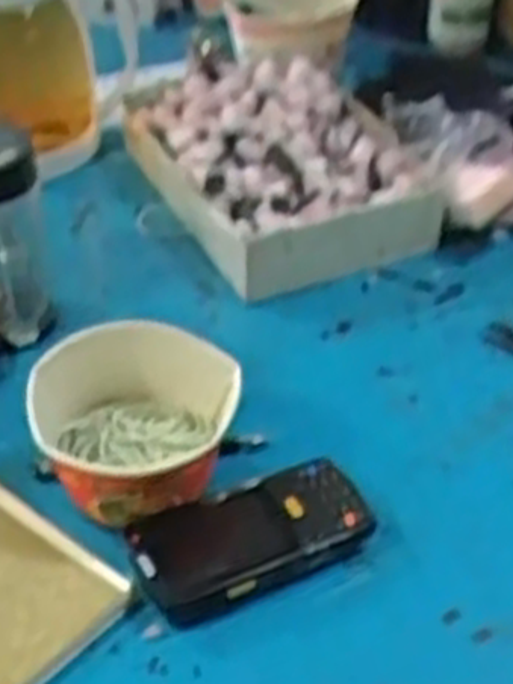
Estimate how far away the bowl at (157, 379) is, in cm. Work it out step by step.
Endpoints: (24, 407), (238, 407)
Actual size ≈ 13.0 cm
Apparent size = 238 - 24 = 214 px
Focal length ≈ 1190 px
Distance = focal length × actual size / apparent size = 1190 × 13.0 / 214 = 72.3 cm
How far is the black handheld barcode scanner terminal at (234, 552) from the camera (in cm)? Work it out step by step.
Endpoints: (140, 585), (367, 503)
Actual size ≈ 14.3 cm
Apparent size = √((367 - 140)² + (585 - 503)²) = 241 px
Distance = focal length × actual size / apparent size = 1190 × 14.3 / 241 = 70.6 cm
